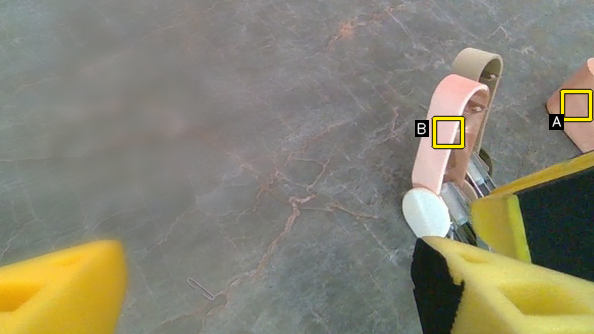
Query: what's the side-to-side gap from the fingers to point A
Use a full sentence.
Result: The sideways correction needed to align the end effector with point A is 22.9 centimetres right.
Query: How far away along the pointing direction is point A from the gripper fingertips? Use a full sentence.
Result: The along-axis distance from the fingertips to point A works out to 20.3 centimetres.
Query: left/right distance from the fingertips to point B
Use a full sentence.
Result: Compared with the fingertips, point B sits off to the side by 8.0 centimetres right.
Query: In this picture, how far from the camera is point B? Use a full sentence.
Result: The estimated depth of point B from the camera is 17.8 centimetres.
